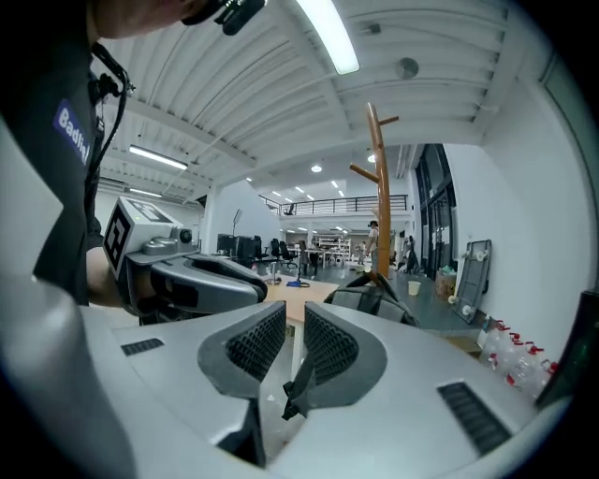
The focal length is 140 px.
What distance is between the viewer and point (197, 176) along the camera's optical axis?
3374mm

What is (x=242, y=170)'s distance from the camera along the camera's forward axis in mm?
2951

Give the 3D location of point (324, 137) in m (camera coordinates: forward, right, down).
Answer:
(1.970, 0.410, -1.580)

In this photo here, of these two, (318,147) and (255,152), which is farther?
(255,152)

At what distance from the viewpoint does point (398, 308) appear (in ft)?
0.795

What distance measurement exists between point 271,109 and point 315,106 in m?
0.572

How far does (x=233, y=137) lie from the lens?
2.020 meters

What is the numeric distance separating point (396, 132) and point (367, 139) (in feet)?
1.367

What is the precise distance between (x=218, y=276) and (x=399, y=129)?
7.936 feet

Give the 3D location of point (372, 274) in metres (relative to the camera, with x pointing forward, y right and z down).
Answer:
(0.299, 0.171, 0.086)

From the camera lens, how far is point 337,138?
1.864m

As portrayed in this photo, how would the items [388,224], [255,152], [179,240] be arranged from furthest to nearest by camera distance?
[255,152]
[388,224]
[179,240]

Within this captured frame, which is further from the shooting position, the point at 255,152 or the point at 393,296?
the point at 255,152

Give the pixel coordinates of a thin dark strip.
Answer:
(292, 387)

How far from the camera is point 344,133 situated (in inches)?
68.73

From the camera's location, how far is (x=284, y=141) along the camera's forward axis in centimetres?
221.7

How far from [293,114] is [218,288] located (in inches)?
89.16

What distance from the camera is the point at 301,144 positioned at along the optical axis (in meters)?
2.171
